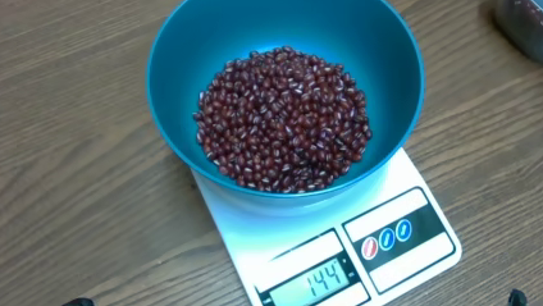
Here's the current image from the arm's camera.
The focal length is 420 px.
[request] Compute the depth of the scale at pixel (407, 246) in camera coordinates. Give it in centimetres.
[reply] Roughly 28.6 cm
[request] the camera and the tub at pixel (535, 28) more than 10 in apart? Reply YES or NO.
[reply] YES
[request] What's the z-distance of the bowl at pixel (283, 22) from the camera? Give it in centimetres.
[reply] Roughly 31.7 cm
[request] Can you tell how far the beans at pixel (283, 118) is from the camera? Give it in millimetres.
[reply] Roughly 287 mm
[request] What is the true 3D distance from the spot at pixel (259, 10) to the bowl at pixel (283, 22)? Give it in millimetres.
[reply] Roughly 21 mm
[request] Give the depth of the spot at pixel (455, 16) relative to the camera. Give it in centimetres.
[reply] Roughly 39.9 cm
